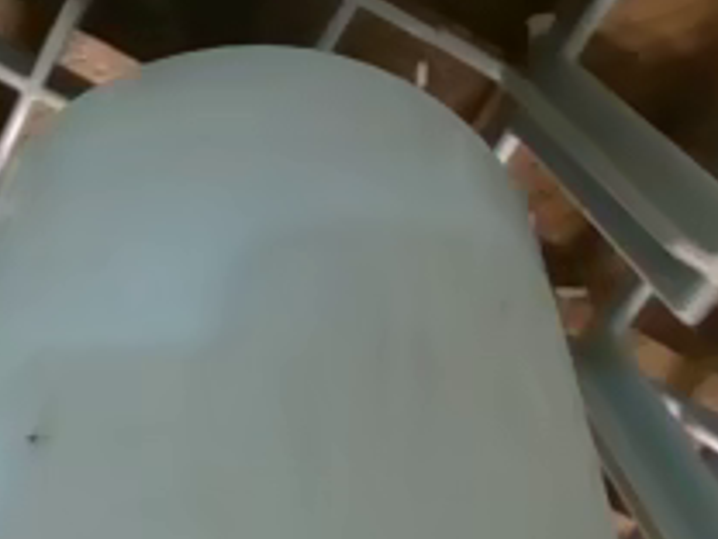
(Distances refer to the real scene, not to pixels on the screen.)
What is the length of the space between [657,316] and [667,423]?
52 millimetres

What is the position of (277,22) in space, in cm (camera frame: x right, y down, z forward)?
(-1.4, -4.2, 19.4)

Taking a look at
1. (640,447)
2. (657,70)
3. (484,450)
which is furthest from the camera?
(657,70)

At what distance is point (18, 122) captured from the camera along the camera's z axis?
17.4 cm

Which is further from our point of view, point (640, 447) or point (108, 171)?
point (640, 447)

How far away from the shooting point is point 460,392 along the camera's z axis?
0.088 meters

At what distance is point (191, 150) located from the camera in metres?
0.097

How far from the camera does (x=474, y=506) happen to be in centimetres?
8.2

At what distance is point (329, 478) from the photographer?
0.259 feet

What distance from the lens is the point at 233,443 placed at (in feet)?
0.261

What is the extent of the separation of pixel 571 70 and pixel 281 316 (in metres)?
0.106

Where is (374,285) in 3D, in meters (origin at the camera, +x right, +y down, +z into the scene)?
(0.001, 0.001, 0.091)

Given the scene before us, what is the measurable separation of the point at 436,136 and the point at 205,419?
0.040m

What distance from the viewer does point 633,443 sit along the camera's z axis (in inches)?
7.03

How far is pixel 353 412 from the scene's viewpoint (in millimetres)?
83

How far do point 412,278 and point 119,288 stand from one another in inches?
0.94

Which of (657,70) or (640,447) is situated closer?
(640,447)

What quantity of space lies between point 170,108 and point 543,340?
1.54 inches

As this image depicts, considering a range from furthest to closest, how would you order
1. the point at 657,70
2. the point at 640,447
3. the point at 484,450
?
1. the point at 657,70
2. the point at 640,447
3. the point at 484,450

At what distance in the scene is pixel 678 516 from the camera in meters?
0.163

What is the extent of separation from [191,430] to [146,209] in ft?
0.072

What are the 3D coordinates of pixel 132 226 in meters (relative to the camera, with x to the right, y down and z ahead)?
(-0.019, -0.004, 0.092)
